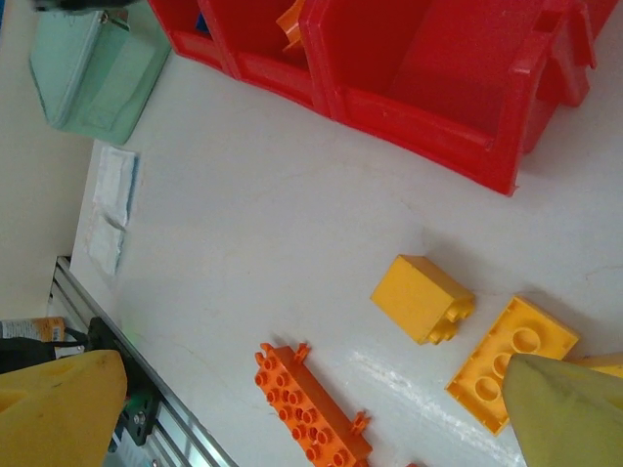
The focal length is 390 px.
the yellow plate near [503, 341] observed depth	193 mm
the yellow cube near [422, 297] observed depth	200 mm
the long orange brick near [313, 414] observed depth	254 mm
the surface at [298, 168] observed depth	310 mm
